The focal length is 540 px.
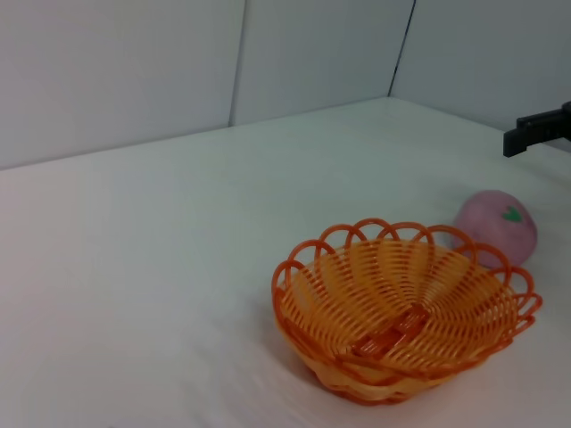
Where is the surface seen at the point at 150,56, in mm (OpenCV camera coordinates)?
(-114, -142, 483)

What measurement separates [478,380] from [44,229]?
28.1 centimetres

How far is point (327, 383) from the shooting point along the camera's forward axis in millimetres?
266

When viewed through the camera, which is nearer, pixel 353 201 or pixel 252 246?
pixel 252 246

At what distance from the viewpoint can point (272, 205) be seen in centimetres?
44.7

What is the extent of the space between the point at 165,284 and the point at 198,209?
104 mm

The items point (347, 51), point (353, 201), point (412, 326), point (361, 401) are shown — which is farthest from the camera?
point (347, 51)

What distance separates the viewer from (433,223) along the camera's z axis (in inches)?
18.44

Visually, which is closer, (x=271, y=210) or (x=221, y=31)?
(x=271, y=210)

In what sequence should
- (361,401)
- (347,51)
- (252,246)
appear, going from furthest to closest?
(347,51) > (252,246) > (361,401)

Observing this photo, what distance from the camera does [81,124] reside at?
45.9cm

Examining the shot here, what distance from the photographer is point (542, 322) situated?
35.9cm

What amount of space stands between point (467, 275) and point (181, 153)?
28.6cm

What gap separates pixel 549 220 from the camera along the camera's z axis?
0.519 meters

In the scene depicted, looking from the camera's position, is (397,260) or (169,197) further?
(169,197)

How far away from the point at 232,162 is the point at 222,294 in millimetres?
215

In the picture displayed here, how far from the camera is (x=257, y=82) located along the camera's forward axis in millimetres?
610

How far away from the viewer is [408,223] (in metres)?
0.371

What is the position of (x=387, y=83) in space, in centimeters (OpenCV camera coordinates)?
(17.1, -21.1, 86.1)

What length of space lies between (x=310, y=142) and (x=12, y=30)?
320 mm

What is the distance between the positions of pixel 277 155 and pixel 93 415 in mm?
361

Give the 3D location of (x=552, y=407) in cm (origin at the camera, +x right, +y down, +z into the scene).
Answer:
(14.3, 10.0, 28.7)

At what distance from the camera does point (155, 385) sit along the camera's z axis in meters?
0.255
